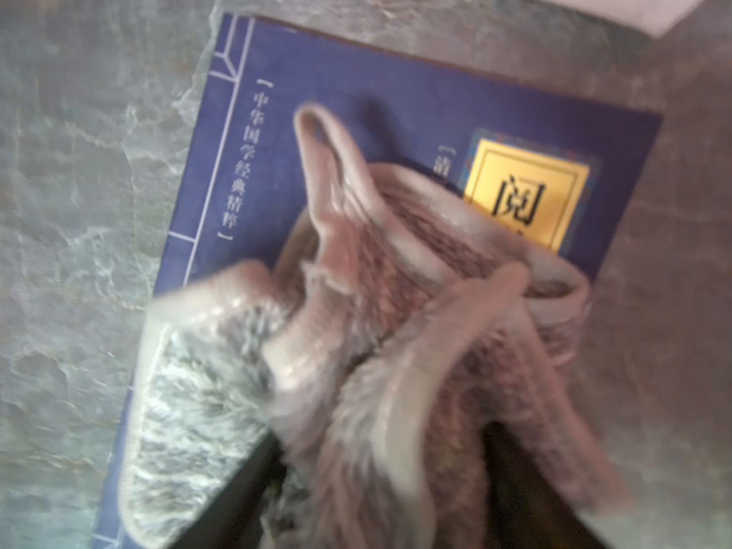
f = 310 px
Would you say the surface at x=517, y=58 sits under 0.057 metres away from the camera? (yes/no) No.
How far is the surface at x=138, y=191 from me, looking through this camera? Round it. I'd estimate 0.12 metres.
